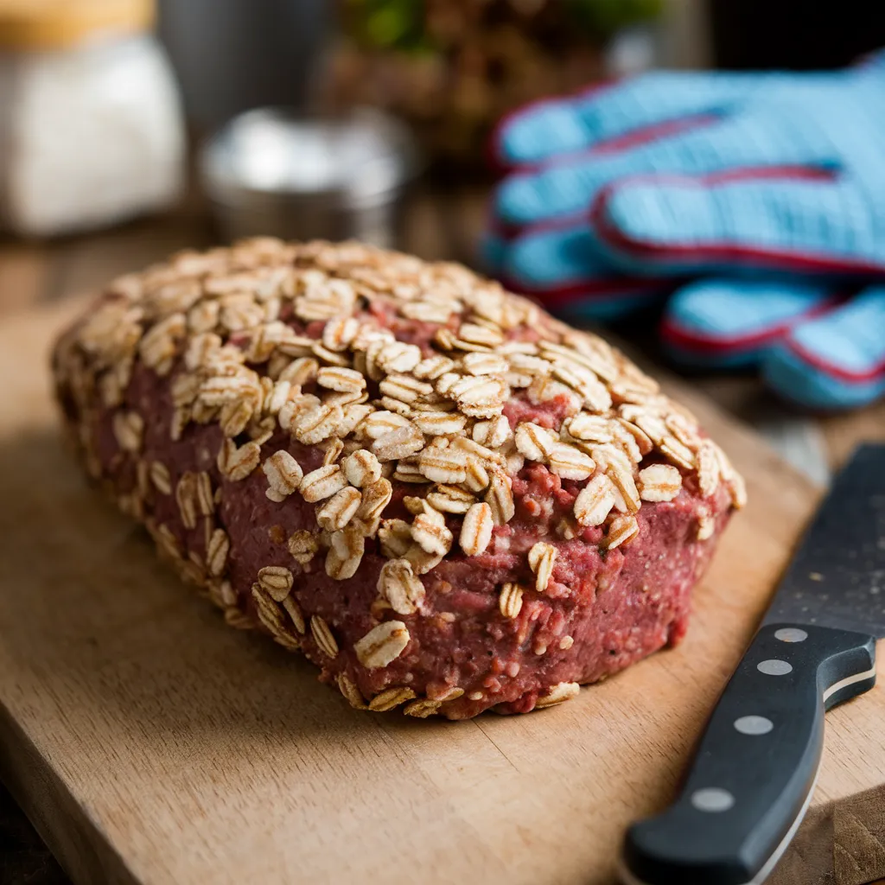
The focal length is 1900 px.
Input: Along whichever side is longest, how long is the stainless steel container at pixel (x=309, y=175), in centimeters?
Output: 8.2 centimeters
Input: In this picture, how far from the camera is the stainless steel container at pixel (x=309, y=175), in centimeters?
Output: 72.9 centimeters
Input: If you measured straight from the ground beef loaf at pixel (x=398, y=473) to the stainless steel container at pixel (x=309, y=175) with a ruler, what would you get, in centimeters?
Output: 29.9 centimeters
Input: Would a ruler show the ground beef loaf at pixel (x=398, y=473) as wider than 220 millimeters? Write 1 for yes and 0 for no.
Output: 0
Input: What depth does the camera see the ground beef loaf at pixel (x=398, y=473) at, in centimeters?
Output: 45.4 centimeters
